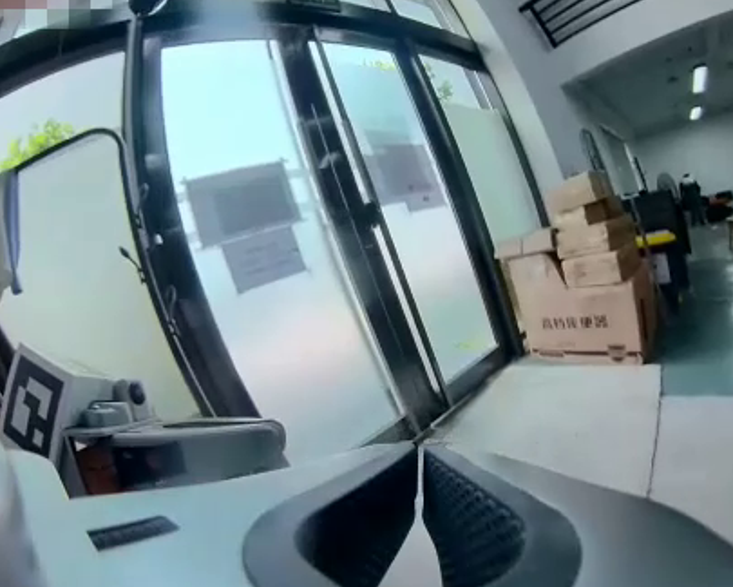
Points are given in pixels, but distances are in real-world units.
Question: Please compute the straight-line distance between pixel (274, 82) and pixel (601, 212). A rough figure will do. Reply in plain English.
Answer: They're about 1.8 meters apart.

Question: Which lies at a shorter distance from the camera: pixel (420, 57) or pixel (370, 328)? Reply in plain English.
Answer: That's pixel (370, 328).

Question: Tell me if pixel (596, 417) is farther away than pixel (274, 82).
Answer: nope

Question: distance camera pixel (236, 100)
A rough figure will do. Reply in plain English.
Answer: 1.1 meters, roughly.

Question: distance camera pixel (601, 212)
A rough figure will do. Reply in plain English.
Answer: Somewhere near 1.0 meters.

